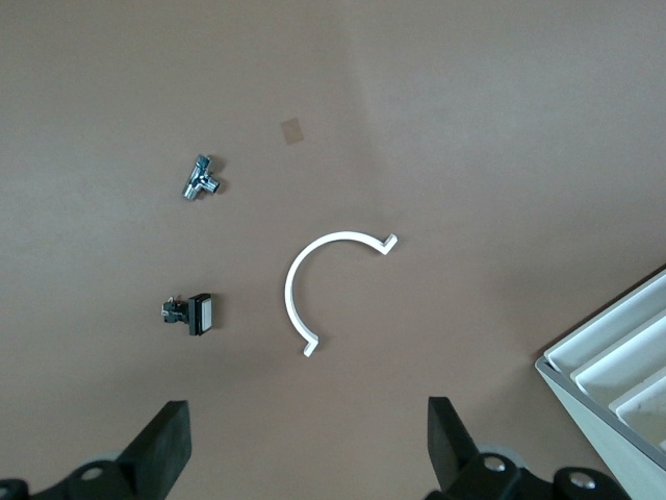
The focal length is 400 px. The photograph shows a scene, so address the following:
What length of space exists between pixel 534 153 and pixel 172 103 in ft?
1.56

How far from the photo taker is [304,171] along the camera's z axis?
52.6cm

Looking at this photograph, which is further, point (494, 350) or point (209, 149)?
point (494, 350)

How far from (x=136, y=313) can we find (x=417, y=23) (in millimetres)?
529

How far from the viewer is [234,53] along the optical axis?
0.51 meters

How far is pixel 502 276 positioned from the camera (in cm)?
54.7

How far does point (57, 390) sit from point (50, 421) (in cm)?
4.8

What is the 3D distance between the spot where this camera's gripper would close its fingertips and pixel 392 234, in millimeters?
390

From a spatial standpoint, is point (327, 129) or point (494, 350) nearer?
point (327, 129)

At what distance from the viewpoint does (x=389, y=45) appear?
0.51 meters

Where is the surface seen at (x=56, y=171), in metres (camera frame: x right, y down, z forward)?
(-0.366, -0.109, 0.523)

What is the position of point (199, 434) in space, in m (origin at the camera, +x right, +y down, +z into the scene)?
(-0.195, 0.257, 0.571)

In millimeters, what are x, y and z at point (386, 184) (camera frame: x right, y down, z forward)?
(66, -91, 529)

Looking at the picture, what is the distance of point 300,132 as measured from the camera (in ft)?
1.71

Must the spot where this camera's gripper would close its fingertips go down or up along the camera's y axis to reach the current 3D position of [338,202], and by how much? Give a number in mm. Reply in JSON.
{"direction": "up", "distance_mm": 131}

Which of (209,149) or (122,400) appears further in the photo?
(122,400)

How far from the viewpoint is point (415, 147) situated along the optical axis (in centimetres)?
52.4

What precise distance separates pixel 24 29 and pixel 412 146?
0.51 m

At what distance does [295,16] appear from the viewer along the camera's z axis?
1.646 feet

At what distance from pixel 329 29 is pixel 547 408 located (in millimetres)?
595

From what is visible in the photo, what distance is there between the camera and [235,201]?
53.0cm

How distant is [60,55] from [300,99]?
306mm

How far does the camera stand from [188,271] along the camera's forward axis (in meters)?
0.54

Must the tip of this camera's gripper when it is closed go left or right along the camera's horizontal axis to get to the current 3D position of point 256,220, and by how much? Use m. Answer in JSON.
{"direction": "left", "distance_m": 0.095}

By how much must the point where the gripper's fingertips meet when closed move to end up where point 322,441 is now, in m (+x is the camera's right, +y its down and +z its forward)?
(-0.010, 0.204, 0.410)
